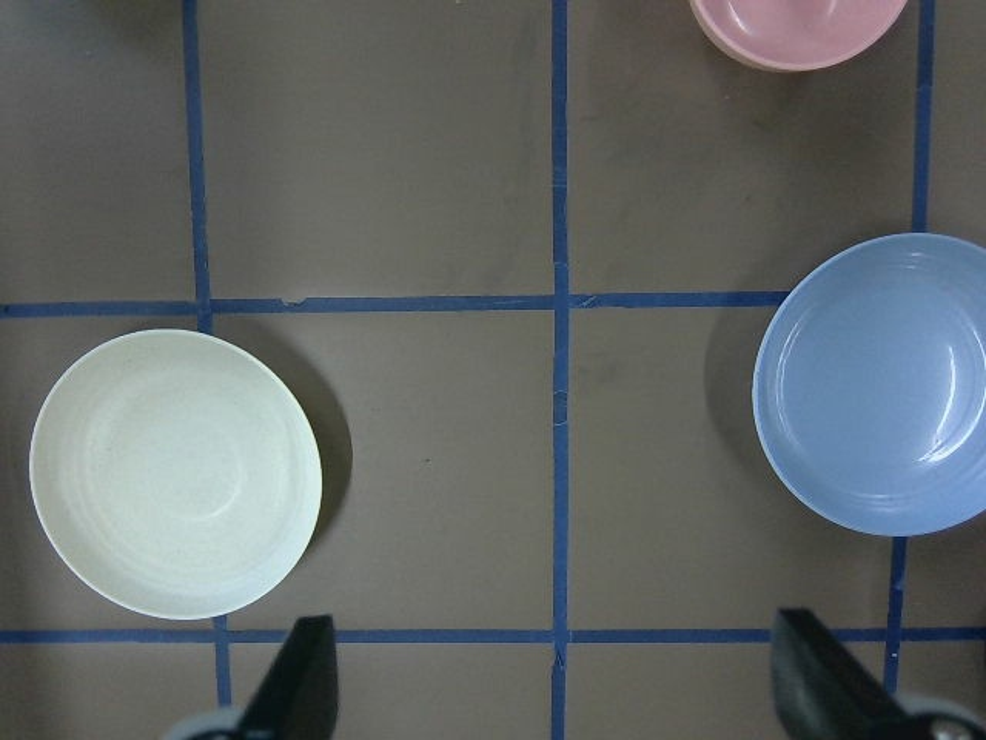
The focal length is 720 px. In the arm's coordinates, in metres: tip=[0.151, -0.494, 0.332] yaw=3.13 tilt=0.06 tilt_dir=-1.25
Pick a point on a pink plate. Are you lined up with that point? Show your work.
Pink plate: pixel (768, 34)
Spot straight below the gripper: (525, 427)
Gap right in the picture ≈ 0.158 m
Gap up in the picture ≈ 0.251 m
Picture right, in the arm's axes = (cos(yaw), sin(yaw)) = (cos(3.13), sin(3.13)) = (-1.000, 0.012)
Picture up, in the arm's axes = (-sin(yaw), cos(yaw)) = (-0.012, -1.000)
Move = gap right · picture right + gap up · picture up = 0.158 · (-1.000, 0.012) + 0.251 · (-0.012, -1.000) = (-0.161, -0.249) m
New position = tip + move = (0.151, -0.494) + (-0.161, -0.249) = (-0.010, -0.743) m
Distance to move = √((-0.161)² + (-0.249)²) = 0.297 m
Lined up (within 0.02 m)? 0.297 ≥ 0.02, so no
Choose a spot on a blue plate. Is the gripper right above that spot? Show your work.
Blue plate: pixel (871, 361)
Spot straight below the gripper: (525, 427)
Gap right in the picture ≈ 0.234 m
Gap up in the picture ≈ 0.041 m
Picture right, in the arm's axes = (cos(yaw), sin(yaw)) = (cos(3.13), sin(3.13)) = (-1.000, 0.012)
Picture up, in the arm's axes = (-sin(yaw), cos(yaw)) = (-0.012, -1.000)
Move = gap right · picture right + gap up · picture up = 0.234 · (-1.000, 0.012) + 0.041 · (-0.012, -1.000) = (-0.234, -0.038) m
New position = tip + move = (0.151, -0.494) + (-0.234, -0.038) = (-0.083, -0.532) m
Distance to move = √((-0.234)² + (-0.038)²) = 0.237 m
Lined up (within 0.02 m)? 0.237 ≥ 0.02, so no
